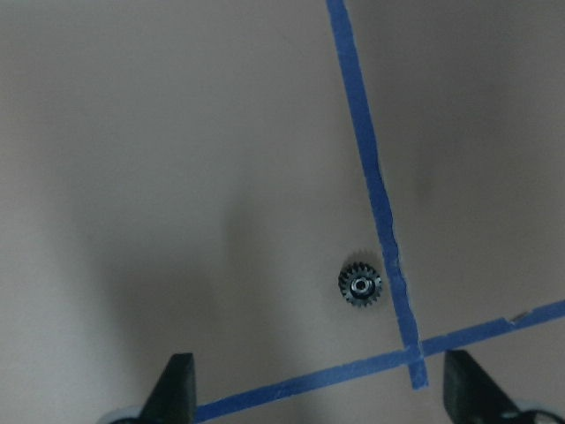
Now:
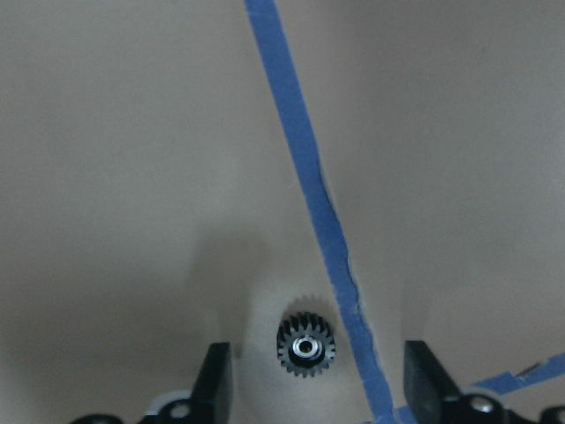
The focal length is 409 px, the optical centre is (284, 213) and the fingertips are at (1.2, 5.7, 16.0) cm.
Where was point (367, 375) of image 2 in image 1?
[401, 313]
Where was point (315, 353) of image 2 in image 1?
[367, 290]
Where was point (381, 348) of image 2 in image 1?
[412, 293]
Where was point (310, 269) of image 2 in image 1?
[365, 231]
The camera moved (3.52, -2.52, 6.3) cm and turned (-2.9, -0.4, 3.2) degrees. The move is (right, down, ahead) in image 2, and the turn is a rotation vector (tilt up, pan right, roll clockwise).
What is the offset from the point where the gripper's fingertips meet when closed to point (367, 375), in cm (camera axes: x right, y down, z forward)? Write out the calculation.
In image 1: (401, 313)
Lens distortion: small
Corrected for the turn = (401, 313) rotated by (2.9, 0.4, -3.2) degrees = (408, 285)
Shift in y = 285 − 375 = -90 px
Pixels from centre = 285 − 213 = 72 px
Depth = (focal length × move down − pixels from centre × move ahead) / shift = (409 × (-2.52) − 72 × 6.3) / (-90) = (-1030.68 − 453.6) / (-90) = -1484.28 / (-90) = 16.5 cm
Right of the camera = (x − centre x) × depth / focal length = (367 − 284) × 16.5 / 409 = 3.3 cm
Down from the camera = (y − centre y) × depth / focal length = (375 − 213) × 16.5 / 409 = 6.5 cm
Offset = (right, down, depth) − fingertips = (3.3, 6.5, 16.5) − (1.2, 5.7, 16.0) = (2.1, 0.8, 0.5) cm
Is that point where the fingertips would close? maybe
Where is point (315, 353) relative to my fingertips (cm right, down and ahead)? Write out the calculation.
In image 1: (367, 290)
Lens distortion: small
Corrected for the turn = (367, 290) rotated by (2.9, 0.4, -3.2) degrees = (373, 264)
Shift in y = 264 − 353 = -89 px
Pixels from centre = 264 − 213 = 51 px
Depth = (focal length × move down − pixels from centre × move ahead) / shift = (409 × (-2.52) − 51 × 6.3) / (-89) = (-1030.68 − 321.3) / (-89) = -1351.98 / (-89) = 15.2 cm
Right of the camera = (x − centre x) × depth / focal length = (315 − 284) × 15.2 / 409 = 1.2 cm
Down from the camera = (y − centre y) × depth / focal length = (353 − 213) × 15.2 / 409 = 5.2 cm
Offset = (right, down, depth) − fingertips = (1.2, 5.2, 15.2) − (1.2, 5.7, 16.0) = (0.0, -0.5, -0.8) cm
Is that point where the fingertips would close? yes
